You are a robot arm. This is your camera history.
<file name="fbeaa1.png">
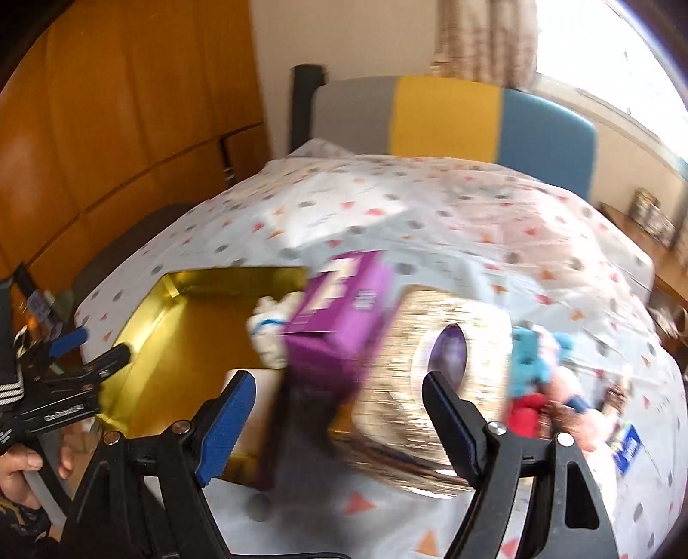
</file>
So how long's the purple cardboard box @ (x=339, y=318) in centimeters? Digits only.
13.3
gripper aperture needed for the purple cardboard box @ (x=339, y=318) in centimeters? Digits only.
7.1
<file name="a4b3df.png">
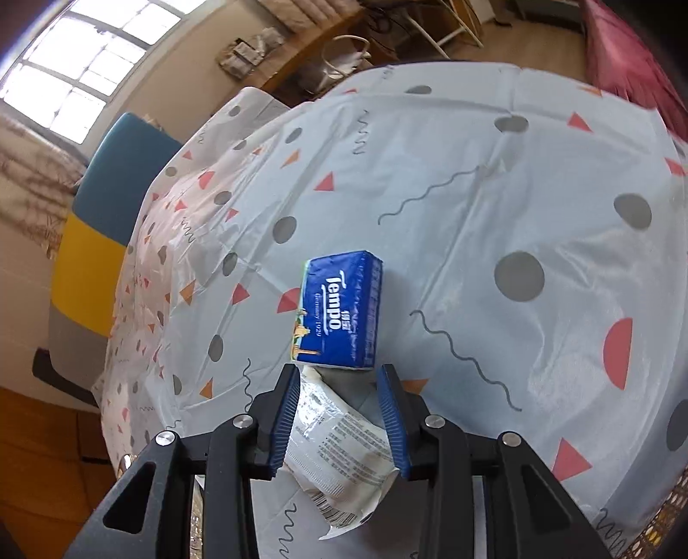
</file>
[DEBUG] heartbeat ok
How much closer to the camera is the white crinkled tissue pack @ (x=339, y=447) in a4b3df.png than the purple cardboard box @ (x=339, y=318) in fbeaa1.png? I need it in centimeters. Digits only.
4.8
